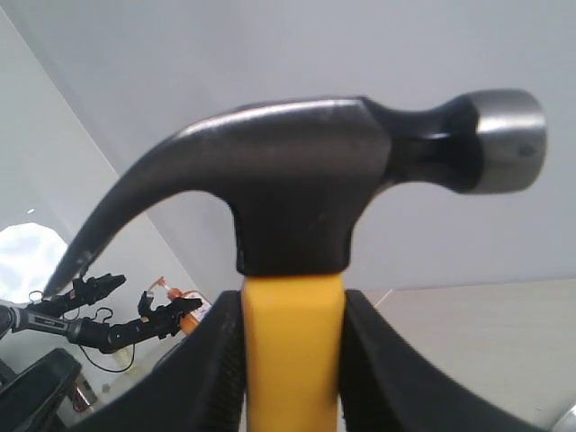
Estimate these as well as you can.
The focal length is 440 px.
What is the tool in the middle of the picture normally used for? It is used for driving in nails and pulling them out.
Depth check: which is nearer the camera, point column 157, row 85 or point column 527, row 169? point column 527, row 169
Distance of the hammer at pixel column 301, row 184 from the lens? 0.086 m
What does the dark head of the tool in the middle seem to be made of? Metal
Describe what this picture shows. A claw hammer with a dark head and a yellow-orange handle is held upright between black gripper fingers, with a pale wall and table behind it and black robot arms at the left.
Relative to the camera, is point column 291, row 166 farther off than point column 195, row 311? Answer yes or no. no
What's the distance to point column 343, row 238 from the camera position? 0.092 m
